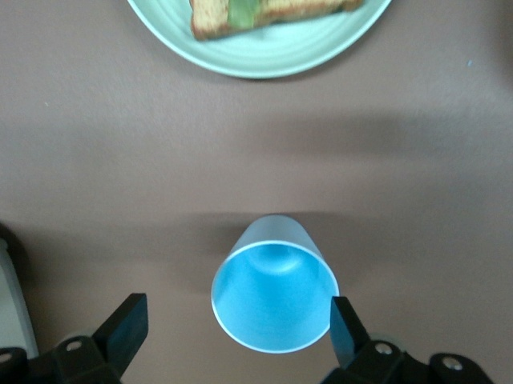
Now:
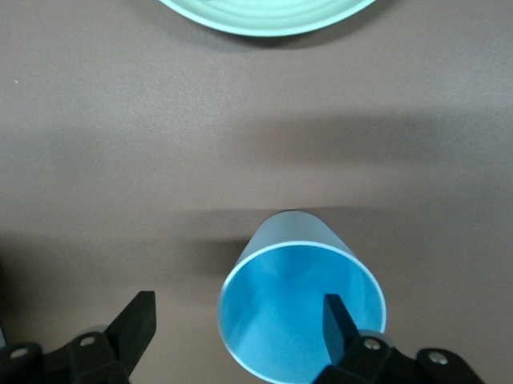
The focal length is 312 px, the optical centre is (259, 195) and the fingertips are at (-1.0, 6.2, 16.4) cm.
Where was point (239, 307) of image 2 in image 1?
[228, 290]
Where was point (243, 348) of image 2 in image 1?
[230, 322]
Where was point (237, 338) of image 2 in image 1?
[226, 314]
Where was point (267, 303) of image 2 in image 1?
[251, 289]
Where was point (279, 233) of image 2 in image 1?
[264, 232]
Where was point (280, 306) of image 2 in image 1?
[262, 292]
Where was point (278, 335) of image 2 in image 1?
[258, 314]
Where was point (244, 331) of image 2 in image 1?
[231, 309]
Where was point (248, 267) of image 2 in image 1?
[236, 259]
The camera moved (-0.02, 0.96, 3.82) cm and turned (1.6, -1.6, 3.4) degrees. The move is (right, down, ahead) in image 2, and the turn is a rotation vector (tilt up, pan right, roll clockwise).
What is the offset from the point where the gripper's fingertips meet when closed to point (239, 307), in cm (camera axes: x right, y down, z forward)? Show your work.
In image 1: (228, 290)
Lens distortion: small
Corrected for the turn = (228, 290) rotated by (-1.6, 1.6, -3.4) degrees = (243, 301)
Parallax in y = 301 - 307 = -6 px, too small to triangulate
Depth ~ 17.2 cm
Right of the camera = (x - centre x) * depth / focal length = (239 - 259) * 17.2 / 312 = -1.1 cm
Down from the camera = (y - centre y) * depth / focal length = (307 - 195) * 17.2 / 312 = 6.2 cm
Offset = (right, down, depth) - fingertips = (-1.1, 6.2, 17.2) - (-1.0, 6.2, 16.4) = (-0.1, 0.0, 0.8) cm
If I closed now, would that point be between the fingertips? maybe
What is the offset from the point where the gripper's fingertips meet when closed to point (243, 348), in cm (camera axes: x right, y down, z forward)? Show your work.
In image 1: (230, 322)
Lens distortion: small
Corrected for the turn = (230, 322) rotated by (-1.6, 1.6, -3.4) degrees = (246, 333)
Parallax in y = 333 - 348 = -15 px
Pixels from centre = 333 - 195 = 138 px
Depth = (focal length * move down - pixels from centre * move ahead) / parallax = (312 * 0.96 - 138 * 3.82) / (-15) = (299.52 - 527.16) / (-15) = -227.64 / (-15) = 15.2 cm
Right of the camera = (x - centre x) * depth / focal length = (243 - 259) * 15.2 / 312 = -0.8 cm
Down from the camera = (y - centre y) * depth / focal length = (348 - 195) * 15.2 / 312 = 7.5 cm
Offset = (right, down, depth) - fingertips = (-0.8, 7.5, 15.2) - (-1.0, 6.2, 16.4) = (0.2, 1.3, -1.2) cm
If I closed now, would that point be between the fingertips? maybe
